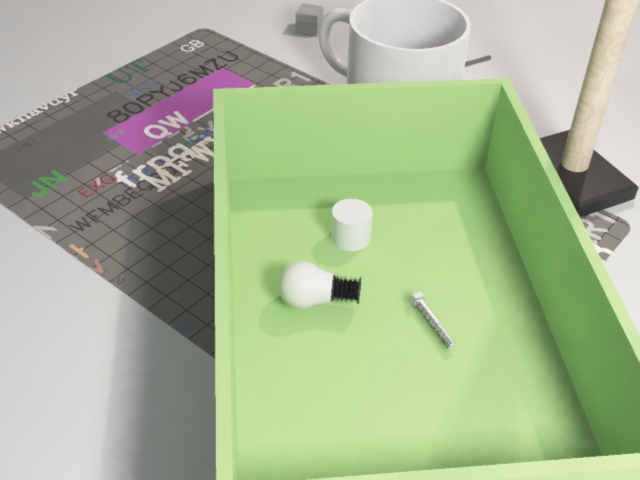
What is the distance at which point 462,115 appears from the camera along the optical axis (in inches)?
22.18

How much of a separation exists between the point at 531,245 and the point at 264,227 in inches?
6.85

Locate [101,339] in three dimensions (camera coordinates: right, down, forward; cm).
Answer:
(-12.8, 5.8, 47.4)

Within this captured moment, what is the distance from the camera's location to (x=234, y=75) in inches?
27.24

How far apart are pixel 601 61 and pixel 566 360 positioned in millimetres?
196

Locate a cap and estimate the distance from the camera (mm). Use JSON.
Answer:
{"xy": [351, 224], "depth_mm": 514}

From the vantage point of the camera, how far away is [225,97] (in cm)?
53.4

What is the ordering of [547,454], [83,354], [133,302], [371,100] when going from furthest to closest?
[371,100] > [133,302] > [83,354] > [547,454]

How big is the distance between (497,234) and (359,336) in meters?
0.132

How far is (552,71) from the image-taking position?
2.322ft

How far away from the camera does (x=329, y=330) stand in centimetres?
47.8

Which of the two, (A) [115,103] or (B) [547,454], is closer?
(B) [547,454]

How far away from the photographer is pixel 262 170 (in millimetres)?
578

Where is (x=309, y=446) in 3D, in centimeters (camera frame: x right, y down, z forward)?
(-0.5, 10.7, 42.0)

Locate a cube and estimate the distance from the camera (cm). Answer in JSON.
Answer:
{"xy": [308, 19], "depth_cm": 73.6}

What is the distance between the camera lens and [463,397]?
0.444 metres

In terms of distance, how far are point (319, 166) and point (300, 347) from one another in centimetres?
16.1

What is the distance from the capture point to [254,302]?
0.494 m

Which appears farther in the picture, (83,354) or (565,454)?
(83,354)
